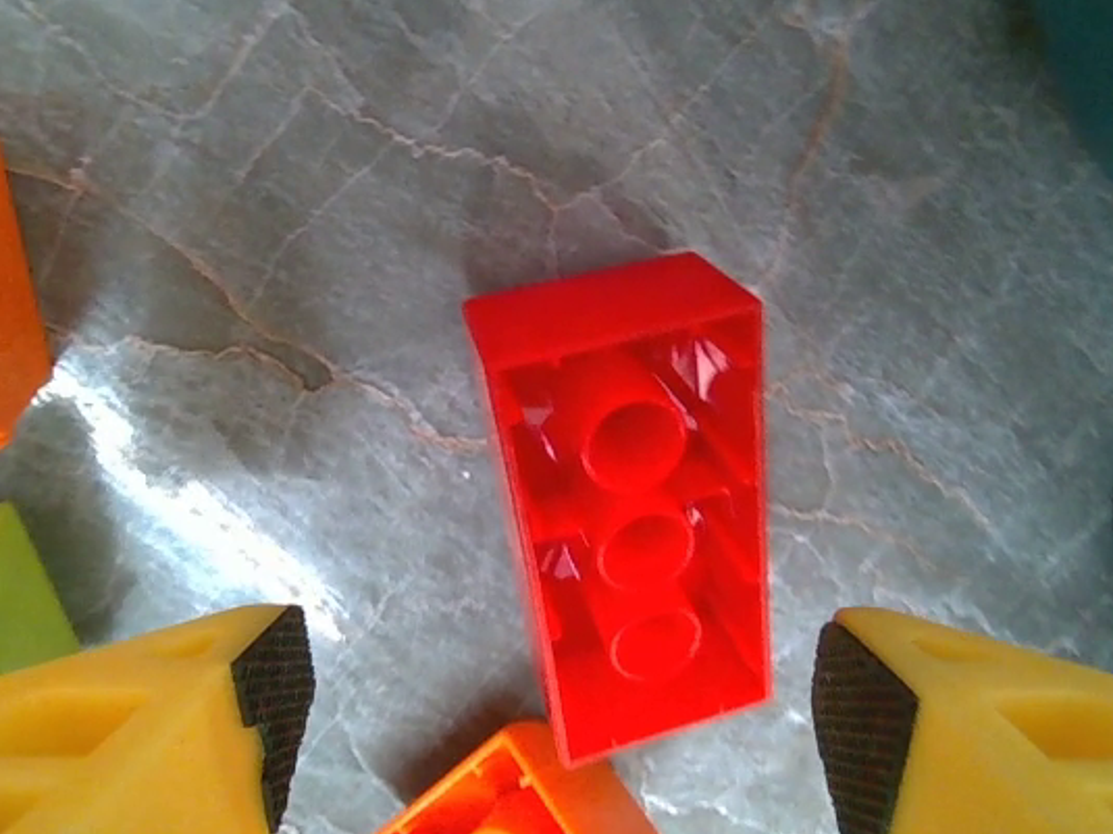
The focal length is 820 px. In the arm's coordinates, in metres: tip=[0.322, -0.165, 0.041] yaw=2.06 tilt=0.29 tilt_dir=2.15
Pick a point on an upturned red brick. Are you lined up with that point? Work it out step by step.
Upturned red brick: at (625, 508)
Spot straight below the gripper: (536, 581)
Offset right in the image ≈ 0.011 m
Offset up in the image ≈ 0.010 m
Image right, in the arm's axes = (cos(yaw), sin(yaw)) = (cos(2.06), sin(2.06)) = (-0.470, 0.883)
Image up, in the arm's axes = (-sin(yaw), cos(yaw)) = (-0.883, -0.470)
Move = offset right * image right + offset up * image up = 0.011 * (-0.470, 0.883) + 0.010 * (-0.883, -0.470) = (-0.014, 0.005) m
Goal = tip + move = (0.322, -0.165) + (-0.014, 0.005) = (0.308, -0.160) m
Distance to move = sqrt((-0.014)^2 + 0.005^2) = 0.015 m
Lined up (within 0.02 m)? 0.015 < 0.02, so yes
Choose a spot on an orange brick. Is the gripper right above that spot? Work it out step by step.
Orange brick: at (510, 795)
Spot straight below the gripper: (536, 581)
Offset right in the image ≈ -0.004 m
Offset up in the image ≈ -0.046 m
Image right, in the arm's axes = (cos(yaw), sin(yaw)) = (cos(2.06), sin(2.06)) = (-0.470, 0.883)
Image up, in the arm's axes = (-sin(yaw), cos(yaw)) = (-0.883, -0.470)
Move = offset right * image right + offset up * image up = -0.004 * (-0.470, 0.883) + (-0.046) * (-0.883, -0.470) = (0.042, 0.018) m
Goal = tip + move = (0.322, -0.165) + (0.042, 0.018) = (0.364, -0.147) m
Distance to move = sqrt(0.042^2 + 0.018^2) = 0.046 m
Lined up (within 0.02 m)? 0.046 >= 0.02, so no
